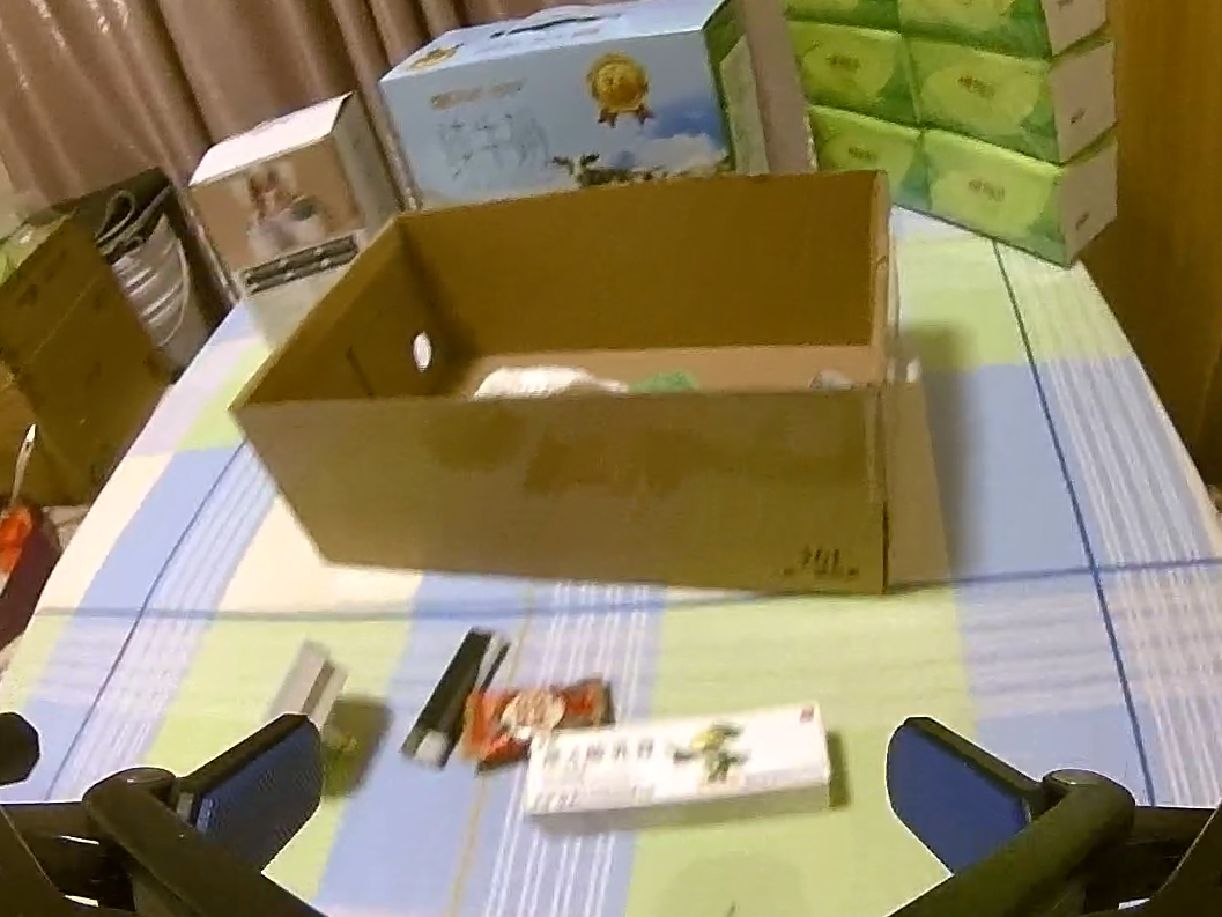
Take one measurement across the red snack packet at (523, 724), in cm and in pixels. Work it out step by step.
True size ≈ 7.2 cm
Endpoints: (463, 732), (611, 714)
Size in the image = √((611 − 463)² + (732 − 714)²) = 149 px
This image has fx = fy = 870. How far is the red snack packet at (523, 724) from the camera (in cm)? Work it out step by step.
Depth = focal length × true size ÷ size in the image = 870 × 7.2 ÷ 149 = 42.0 cm
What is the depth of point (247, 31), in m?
1.38
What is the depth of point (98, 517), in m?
0.63
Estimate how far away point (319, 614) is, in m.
0.50
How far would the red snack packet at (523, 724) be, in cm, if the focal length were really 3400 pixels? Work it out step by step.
Depth = focal length × true size ÷ size in the image = 3400 × 7.2 ÷ 149 = 164.3 cm
